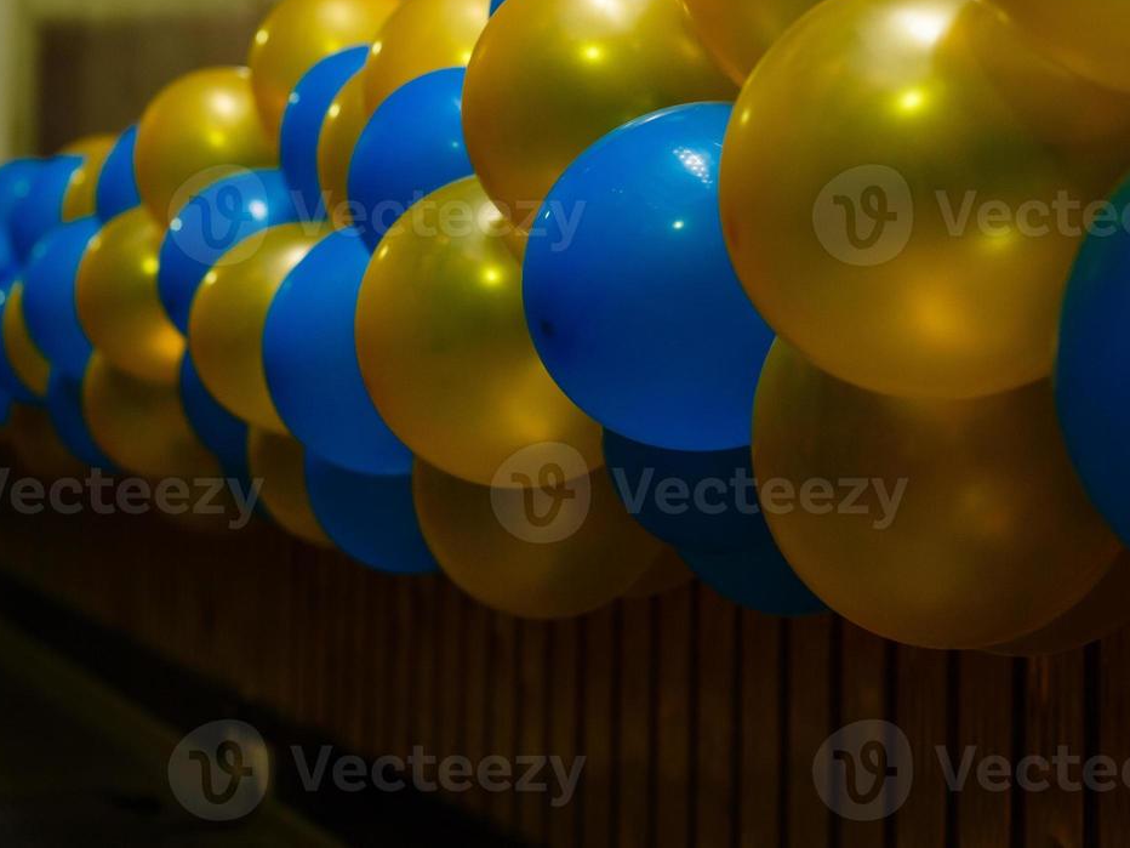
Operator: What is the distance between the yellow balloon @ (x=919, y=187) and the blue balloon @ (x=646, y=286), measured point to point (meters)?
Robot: 0.38
